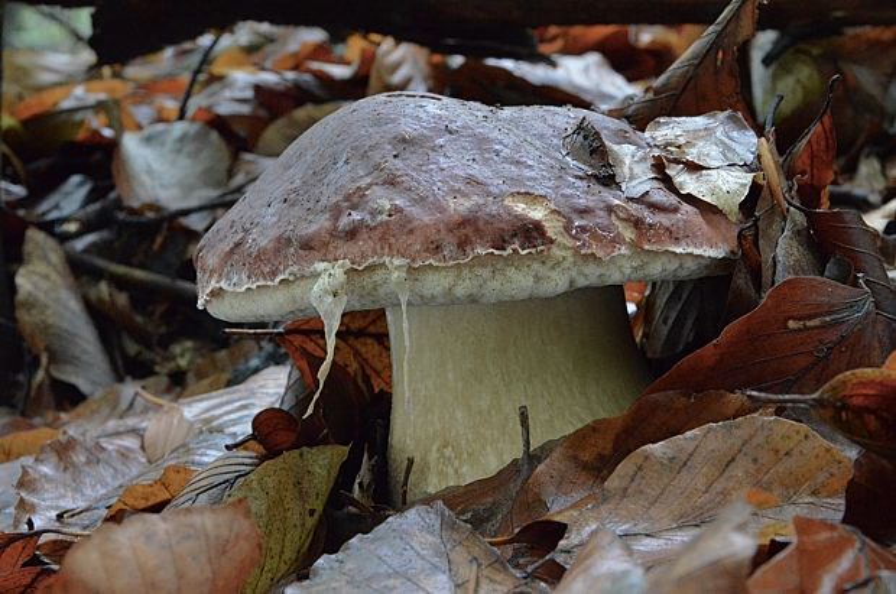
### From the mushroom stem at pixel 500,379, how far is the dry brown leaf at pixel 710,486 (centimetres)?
about 8.8cm

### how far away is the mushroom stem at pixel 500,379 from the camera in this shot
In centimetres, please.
about 40.6cm

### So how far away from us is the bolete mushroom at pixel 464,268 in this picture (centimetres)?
about 34.4cm

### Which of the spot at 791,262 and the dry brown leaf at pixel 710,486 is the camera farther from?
the spot at 791,262

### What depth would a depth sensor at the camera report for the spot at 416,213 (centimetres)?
about 34.7cm

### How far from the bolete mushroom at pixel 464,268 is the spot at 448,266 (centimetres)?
about 0.4cm

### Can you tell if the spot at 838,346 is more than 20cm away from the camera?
yes

